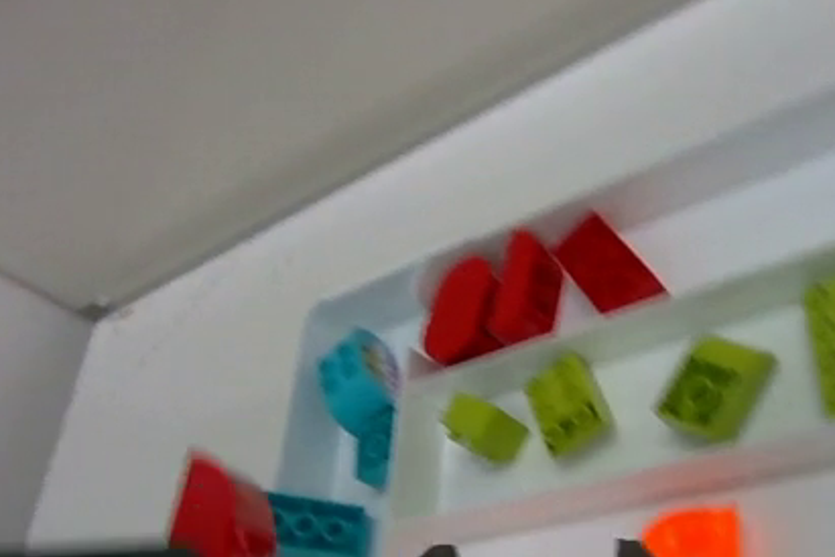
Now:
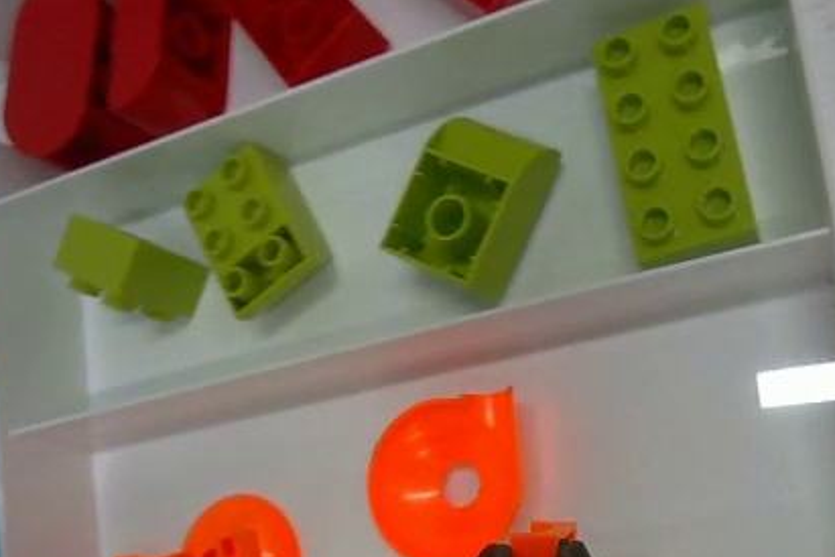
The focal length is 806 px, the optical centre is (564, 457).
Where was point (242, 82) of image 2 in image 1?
[569, 317]
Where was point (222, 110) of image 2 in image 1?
[554, 333]
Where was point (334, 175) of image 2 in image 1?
[621, 371]
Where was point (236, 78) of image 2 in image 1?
[564, 314]
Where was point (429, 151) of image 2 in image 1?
[689, 353]
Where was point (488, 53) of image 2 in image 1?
[731, 296]
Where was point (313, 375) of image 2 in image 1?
[599, 493]
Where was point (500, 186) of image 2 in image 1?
[733, 373]
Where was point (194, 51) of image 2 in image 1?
[542, 299]
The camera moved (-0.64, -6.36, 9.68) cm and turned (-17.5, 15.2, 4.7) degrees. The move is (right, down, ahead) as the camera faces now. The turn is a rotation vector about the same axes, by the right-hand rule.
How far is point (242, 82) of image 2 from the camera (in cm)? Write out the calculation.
Same point in image 1: (569, 317)
Lens distortion: small
Corrected for the turn = (569, 317) rotated by (17.5, -15.2, -4.7) degrees = (312, 37)
Shift in x = 312 − 242 = 70 px
Pixels from centre = 312 − 564 = -252 px
Depth = (focal length × move right − pixels from centre × move ahead) / shift = (806 × (-0.64) − (-252) × 9.68) / 70 = (-515.84 − (-2439.36)) / 70 = 1923.52 / 70 = 27.5 cm
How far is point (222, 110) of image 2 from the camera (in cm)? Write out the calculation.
Same point in image 1: (554, 333)
Lens distortion: small
Corrected for the turn = (554, 333) rotated by (17.5, -15.2, -4.7) degrees = (297, 57)
Shift in x = 297 − 222 = 75 px
Pixels from centre = 297 − 564 = -267 px
Depth = (focal length × move right − pixels from centre × move ahead) / shift = (806 × (-0.64) − (-267) × 9.68) / 75 = (-515.84 − (-2584.56)) / 75 = 2068.72 / 75 = 27.6 cm
